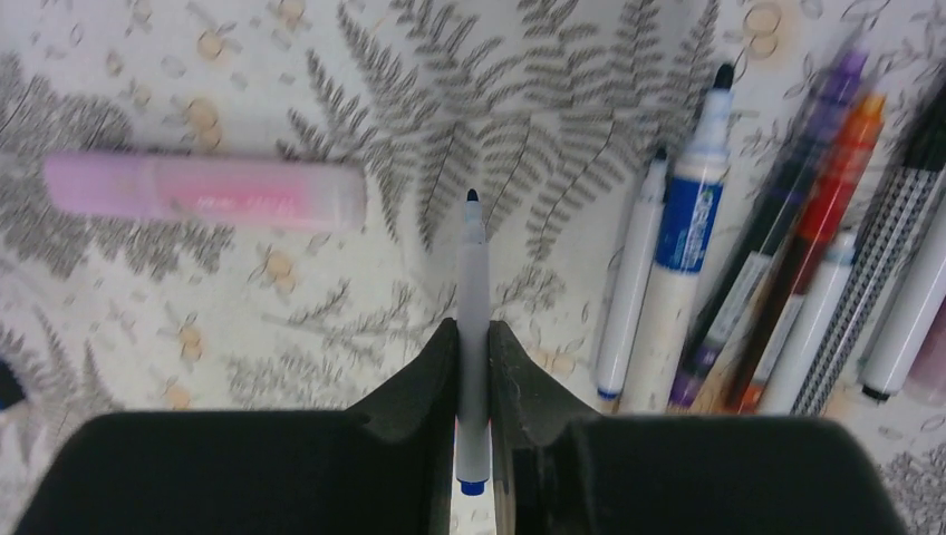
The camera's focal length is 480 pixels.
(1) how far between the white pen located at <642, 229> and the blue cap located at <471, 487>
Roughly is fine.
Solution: It's about 9 centimetres.
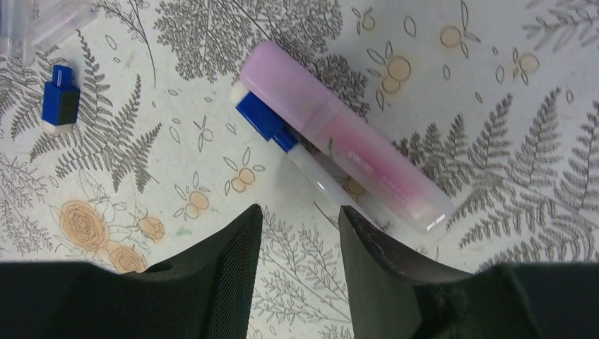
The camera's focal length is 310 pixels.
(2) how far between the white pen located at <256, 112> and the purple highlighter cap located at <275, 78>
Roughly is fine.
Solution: It's about 2 centimetres.
